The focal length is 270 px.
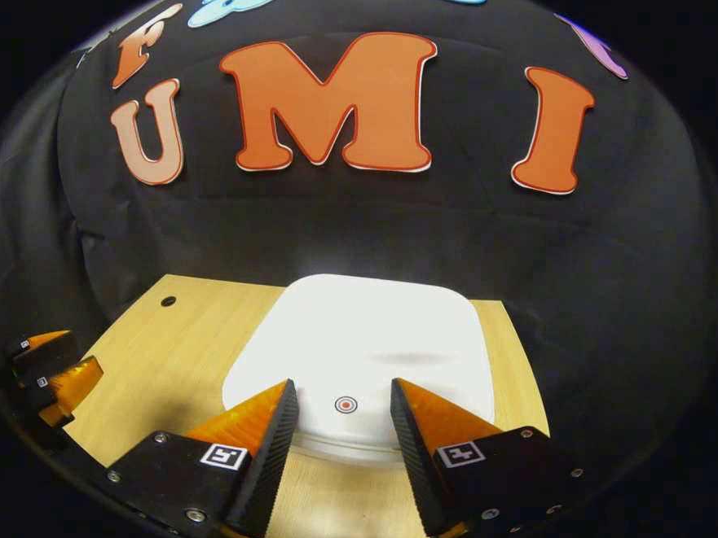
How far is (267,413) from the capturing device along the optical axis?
0.100m

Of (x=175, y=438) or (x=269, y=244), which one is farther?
(x=269, y=244)

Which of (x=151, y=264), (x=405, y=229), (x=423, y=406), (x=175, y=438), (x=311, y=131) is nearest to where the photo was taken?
(x=175, y=438)

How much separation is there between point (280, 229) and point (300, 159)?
18.2 cm

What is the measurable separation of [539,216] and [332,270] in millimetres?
467

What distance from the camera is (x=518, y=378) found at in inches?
17.64

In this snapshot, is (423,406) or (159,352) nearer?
(423,406)

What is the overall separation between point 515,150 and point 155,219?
83.7 cm

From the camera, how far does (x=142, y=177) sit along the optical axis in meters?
0.437

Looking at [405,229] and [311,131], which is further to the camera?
[405,229]

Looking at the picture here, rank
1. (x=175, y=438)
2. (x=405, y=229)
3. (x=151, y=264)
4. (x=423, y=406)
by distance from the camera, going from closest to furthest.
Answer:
(x=175, y=438)
(x=423, y=406)
(x=405, y=229)
(x=151, y=264)

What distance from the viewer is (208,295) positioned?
0.646 metres

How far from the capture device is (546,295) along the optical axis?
1.821ft

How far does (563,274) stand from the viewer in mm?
497

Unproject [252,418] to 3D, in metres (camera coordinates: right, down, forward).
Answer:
(-0.047, 0.078, 0.093)

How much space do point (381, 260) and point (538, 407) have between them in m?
0.508

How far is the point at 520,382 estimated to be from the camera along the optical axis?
1.439ft

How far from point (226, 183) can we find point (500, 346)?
2.385 feet

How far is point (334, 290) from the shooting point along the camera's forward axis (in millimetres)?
265

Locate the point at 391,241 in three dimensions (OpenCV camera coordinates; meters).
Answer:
(0.065, -0.062, 0.508)

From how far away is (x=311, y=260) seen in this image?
1.872ft

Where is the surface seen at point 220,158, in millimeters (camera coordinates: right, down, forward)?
(-257, -241, 401)

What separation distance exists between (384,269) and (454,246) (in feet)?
0.529
